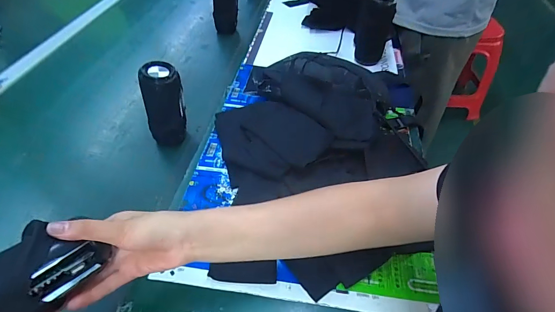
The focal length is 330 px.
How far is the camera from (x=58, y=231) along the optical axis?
30.4 centimetres

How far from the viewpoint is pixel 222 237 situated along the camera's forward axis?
1.150 ft

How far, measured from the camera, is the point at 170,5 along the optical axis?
100.2cm

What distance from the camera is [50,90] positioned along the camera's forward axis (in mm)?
818

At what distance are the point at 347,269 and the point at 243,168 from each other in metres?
0.223

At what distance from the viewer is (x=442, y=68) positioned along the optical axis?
846mm

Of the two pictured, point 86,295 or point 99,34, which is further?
point 99,34

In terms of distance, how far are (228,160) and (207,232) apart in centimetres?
22.0

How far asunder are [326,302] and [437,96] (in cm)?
69.3

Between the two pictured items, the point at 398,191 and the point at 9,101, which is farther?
the point at 9,101

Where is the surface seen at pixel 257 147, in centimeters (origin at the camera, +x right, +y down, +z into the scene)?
(-3.2, -1.4, 53.7)

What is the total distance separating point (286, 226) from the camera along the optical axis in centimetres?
36.8

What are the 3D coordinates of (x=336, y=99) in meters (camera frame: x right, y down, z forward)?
(0.099, -0.094, 0.544)

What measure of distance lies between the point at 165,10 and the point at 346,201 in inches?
34.62

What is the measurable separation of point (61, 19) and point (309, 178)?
1.292 meters

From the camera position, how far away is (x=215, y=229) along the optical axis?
349 millimetres

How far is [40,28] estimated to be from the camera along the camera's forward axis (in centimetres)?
121.2

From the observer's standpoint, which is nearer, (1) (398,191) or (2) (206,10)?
(1) (398,191)

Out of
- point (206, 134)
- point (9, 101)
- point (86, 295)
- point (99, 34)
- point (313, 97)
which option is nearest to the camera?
point (86, 295)

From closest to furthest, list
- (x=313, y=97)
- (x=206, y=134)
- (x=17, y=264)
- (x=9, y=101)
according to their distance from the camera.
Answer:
(x=17, y=264) < (x=313, y=97) < (x=206, y=134) < (x=9, y=101)

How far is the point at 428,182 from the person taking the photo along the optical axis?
35.0cm

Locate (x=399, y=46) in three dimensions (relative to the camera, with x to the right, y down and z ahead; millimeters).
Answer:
(317, -285, 849)

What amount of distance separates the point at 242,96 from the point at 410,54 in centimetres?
45.8
